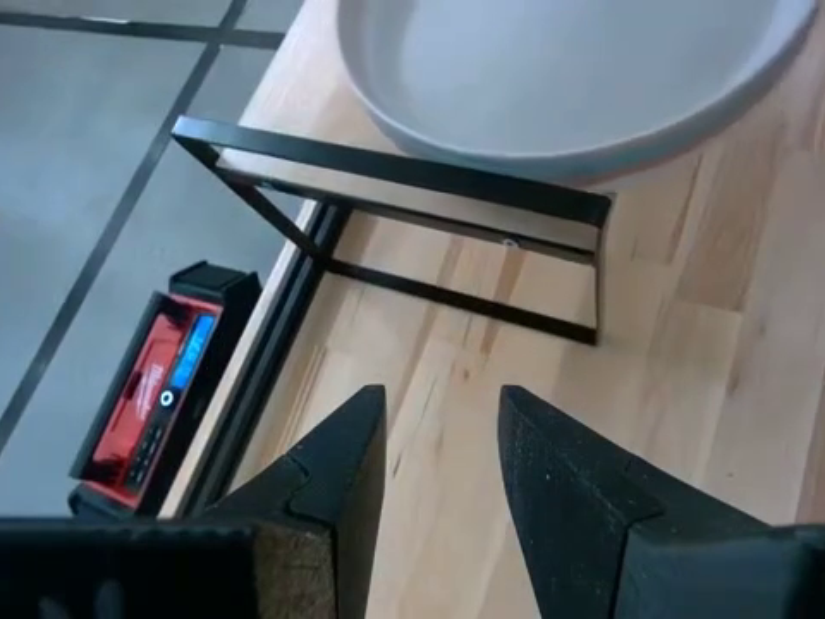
left or right from the jaws to the plate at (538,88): Right.
the plate along-axis distance ahead of gripper: 16 cm.
wrist cam up-down from the gripper axis to the plate: Up 7 cm.
